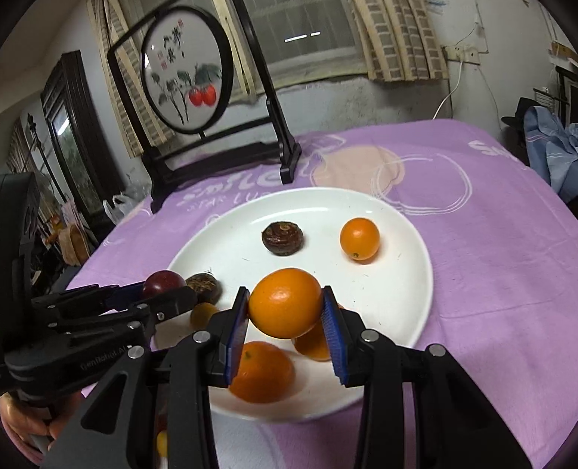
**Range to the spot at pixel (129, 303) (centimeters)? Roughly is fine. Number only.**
14

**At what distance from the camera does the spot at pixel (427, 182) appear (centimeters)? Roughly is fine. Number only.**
26

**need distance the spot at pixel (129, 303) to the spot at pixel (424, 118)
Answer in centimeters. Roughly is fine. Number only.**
115

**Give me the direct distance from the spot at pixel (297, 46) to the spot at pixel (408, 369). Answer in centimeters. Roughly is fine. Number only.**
113

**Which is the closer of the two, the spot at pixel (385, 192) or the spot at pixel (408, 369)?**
spot at pixel (408, 369)

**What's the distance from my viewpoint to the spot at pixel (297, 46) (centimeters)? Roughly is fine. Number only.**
77

